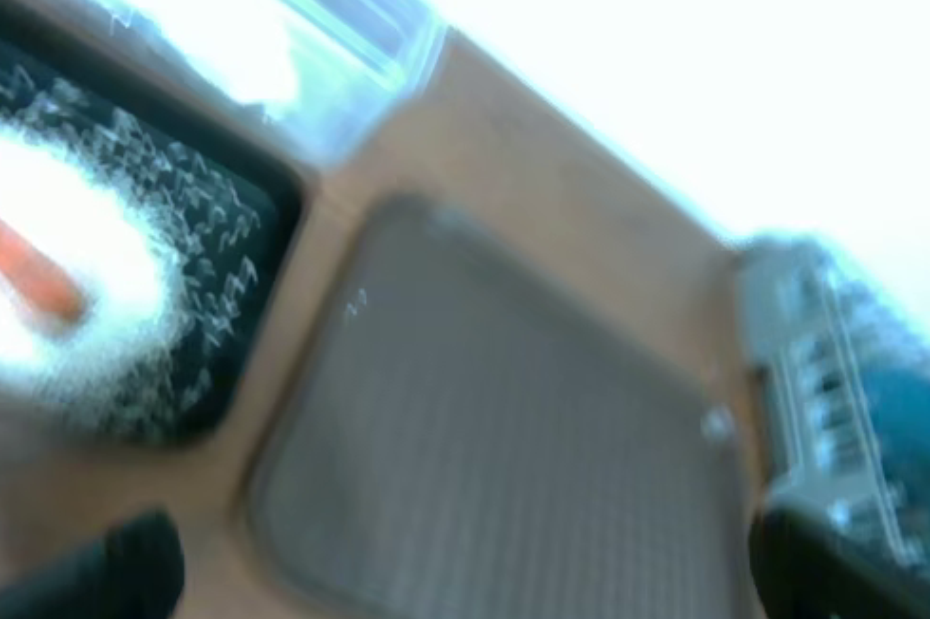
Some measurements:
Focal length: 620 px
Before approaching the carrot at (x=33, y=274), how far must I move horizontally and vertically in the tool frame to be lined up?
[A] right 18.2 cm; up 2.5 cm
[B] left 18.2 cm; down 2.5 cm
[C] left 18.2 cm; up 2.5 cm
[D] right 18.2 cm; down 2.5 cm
B

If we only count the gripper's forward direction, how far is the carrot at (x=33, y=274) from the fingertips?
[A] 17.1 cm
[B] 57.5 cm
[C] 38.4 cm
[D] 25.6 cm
A

